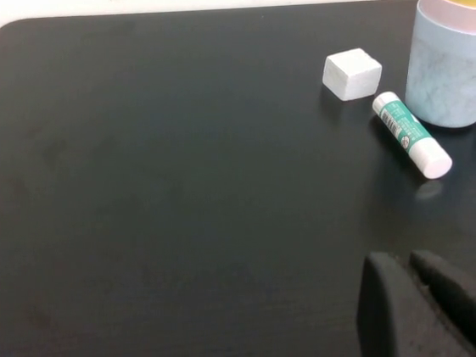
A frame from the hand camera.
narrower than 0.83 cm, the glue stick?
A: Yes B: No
B
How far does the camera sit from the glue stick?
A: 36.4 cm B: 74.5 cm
A
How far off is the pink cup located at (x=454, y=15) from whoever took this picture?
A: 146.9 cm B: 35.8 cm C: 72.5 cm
B
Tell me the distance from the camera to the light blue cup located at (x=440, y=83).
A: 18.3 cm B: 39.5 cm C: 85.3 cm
B
